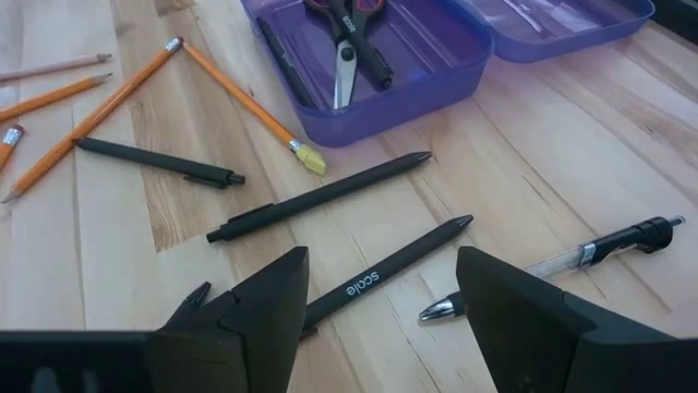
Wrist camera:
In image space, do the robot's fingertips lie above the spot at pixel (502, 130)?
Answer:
no
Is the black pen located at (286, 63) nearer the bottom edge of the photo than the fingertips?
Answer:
no
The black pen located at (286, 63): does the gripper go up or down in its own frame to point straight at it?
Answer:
up
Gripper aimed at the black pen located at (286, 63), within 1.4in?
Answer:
no
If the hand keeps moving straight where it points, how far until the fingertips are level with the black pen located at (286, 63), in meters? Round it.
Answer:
0.20m
